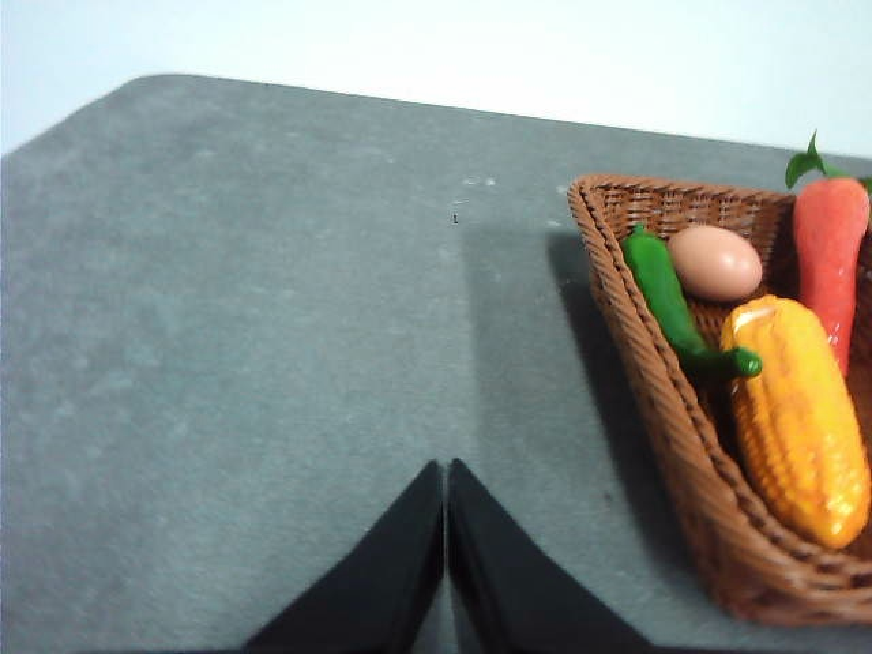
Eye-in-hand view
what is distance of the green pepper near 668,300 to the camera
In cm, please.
approximately 33.9 cm

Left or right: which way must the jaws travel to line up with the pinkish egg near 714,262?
right

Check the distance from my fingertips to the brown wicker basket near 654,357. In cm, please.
approximately 15.1 cm

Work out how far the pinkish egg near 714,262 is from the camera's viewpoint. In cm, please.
approximately 37.0 cm

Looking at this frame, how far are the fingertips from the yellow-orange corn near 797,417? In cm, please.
approximately 18.5 cm

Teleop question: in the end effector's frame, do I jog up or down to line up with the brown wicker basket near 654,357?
down

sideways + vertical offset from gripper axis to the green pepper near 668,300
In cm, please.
right: 12.0 cm, down: 3.4 cm

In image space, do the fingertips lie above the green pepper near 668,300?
no

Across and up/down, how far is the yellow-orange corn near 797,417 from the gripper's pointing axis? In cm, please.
right: 13.8 cm, down: 4.8 cm

